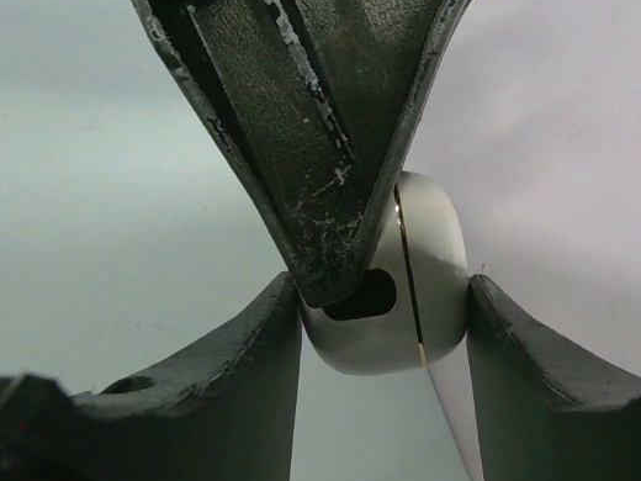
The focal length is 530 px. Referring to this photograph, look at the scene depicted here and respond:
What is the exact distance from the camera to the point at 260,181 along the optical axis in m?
0.119

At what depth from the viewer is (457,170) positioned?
1.827 ft

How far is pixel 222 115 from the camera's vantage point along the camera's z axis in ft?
0.370

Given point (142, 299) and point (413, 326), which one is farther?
point (142, 299)

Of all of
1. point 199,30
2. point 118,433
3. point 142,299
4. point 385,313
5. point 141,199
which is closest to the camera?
point 118,433

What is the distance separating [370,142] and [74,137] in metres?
0.413

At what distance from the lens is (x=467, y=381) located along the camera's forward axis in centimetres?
59.0

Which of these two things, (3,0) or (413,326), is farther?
(3,0)

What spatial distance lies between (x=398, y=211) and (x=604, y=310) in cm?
42.4

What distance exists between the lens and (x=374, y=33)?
0.340 feet

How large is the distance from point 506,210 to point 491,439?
1.477ft

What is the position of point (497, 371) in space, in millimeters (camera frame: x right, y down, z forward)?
(34, 25, 100)

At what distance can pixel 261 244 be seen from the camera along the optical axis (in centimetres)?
53.7

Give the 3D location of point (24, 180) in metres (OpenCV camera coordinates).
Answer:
(-0.220, -0.045, 0.425)

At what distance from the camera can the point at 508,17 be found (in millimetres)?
492

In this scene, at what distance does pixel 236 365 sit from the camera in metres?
0.086

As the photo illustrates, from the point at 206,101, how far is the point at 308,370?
433mm

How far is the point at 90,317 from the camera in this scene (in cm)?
41.8

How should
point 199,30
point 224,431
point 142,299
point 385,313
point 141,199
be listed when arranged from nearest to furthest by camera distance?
1. point 224,431
2. point 199,30
3. point 385,313
4. point 142,299
5. point 141,199

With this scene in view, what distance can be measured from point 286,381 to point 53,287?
34.9cm

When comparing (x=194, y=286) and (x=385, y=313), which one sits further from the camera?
(x=194, y=286)

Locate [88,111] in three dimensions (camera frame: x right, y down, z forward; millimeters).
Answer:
(-196, -110, 476)

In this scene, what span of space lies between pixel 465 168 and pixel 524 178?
6.8 cm
